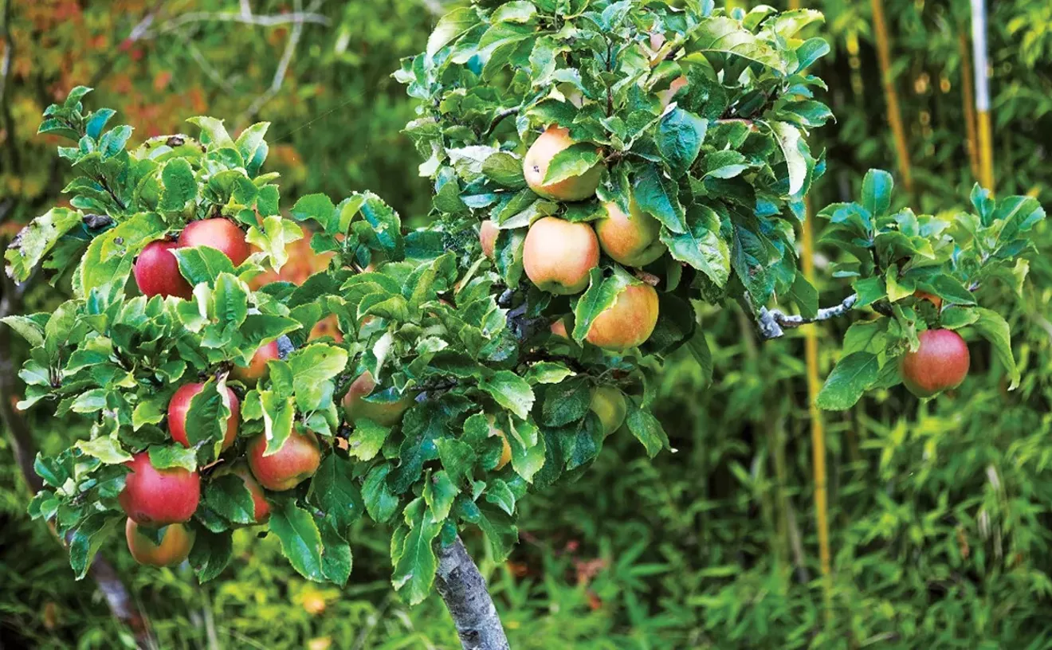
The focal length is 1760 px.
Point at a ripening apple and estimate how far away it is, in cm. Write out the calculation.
Position in the image: (544, 160)
Edges: (531, 144), (590, 197)
Apparent size = sqrt((590 - 531)**2 + (197 - 144)**2) = 79 px
Physical size ~ 6.9 cm
Depth = focal length * physical size / apparent size = 1760 * 6.9 / 79 = 153.7 cm
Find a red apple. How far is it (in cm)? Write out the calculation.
Position in the image: (158, 492)
Edges: (124, 485), (200, 499)
Apparent size = sqrt((200 - 124)**2 + (499 - 485)**2) = 77 px
Physical size ~ 6.6 cm
Depth = focal length * physical size / apparent size = 1760 * 6.6 / 77 = 150.9 cm
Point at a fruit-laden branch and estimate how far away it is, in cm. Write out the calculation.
Position in the image: (791, 321)
Edges: (758, 326), (857, 299)
Apparent size = sqrt((857 - 758)**2 + (326 - 299)**2) = 103 px
Physical size ~ 10.8 cm
Depth = focal length * physical size / apparent size = 1760 * 10.8 / 103 = 184.5 cm
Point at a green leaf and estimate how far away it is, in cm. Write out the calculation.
Position in the image: (416, 554)
Edges: (410, 604), (421, 499)
Apparent size = sqrt((421 - 410)**2 + (604 - 499)**2) = 106 px
Physical size ~ 9.3 cm
Depth = focal length * physical size / apparent size = 1760 * 9.3 / 106 = 154.4 cm
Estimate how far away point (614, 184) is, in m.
1.531
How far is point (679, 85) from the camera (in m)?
1.594
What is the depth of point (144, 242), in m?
1.589
